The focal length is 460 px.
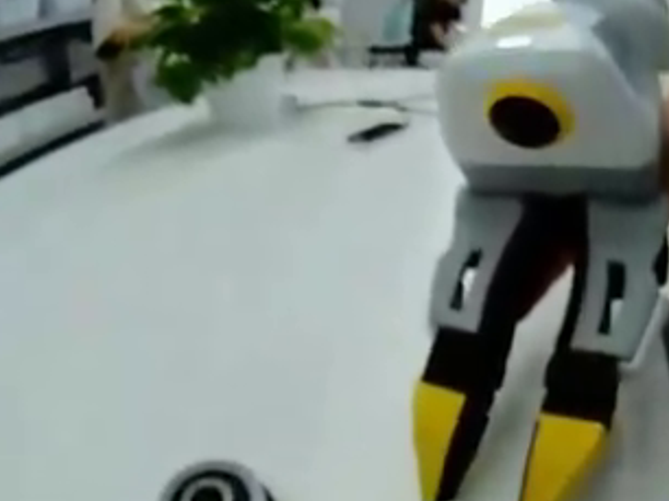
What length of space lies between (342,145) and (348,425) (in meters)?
0.488

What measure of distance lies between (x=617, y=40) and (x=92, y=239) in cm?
44.9

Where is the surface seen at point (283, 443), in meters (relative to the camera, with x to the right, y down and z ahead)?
(-0.024, 0.079, 0.184)

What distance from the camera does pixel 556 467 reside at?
0.389 ft

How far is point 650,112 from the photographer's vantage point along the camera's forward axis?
0.120 meters

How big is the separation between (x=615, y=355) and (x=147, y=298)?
28.4 cm

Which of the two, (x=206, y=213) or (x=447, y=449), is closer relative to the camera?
(x=447, y=449)

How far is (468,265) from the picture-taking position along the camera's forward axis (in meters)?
0.175

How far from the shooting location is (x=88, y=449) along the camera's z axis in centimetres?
18.7

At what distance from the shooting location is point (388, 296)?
0.908ft

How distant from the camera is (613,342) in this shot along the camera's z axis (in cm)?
12.5

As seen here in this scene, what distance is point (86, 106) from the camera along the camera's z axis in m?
2.268

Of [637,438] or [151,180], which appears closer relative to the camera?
[637,438]

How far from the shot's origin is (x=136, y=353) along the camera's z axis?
0.251 metres

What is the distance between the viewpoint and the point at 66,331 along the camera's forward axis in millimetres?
280

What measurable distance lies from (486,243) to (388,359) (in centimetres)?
8.5

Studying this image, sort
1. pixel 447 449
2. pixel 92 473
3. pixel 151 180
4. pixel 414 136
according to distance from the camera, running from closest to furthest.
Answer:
pixel 447 449 < pixel 92 473 < pixel 151 180 < pixel 414 136

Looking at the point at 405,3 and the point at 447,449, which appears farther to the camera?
the point at 405,3

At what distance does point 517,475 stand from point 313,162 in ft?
1.481

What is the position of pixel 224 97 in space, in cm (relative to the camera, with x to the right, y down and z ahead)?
(-20.2, -26.7, 76.9)

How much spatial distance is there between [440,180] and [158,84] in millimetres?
546

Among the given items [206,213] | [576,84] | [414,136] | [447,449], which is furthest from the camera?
[414,136]

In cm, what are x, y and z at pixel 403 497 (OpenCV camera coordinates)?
(2.2, 9.1, 15.3)
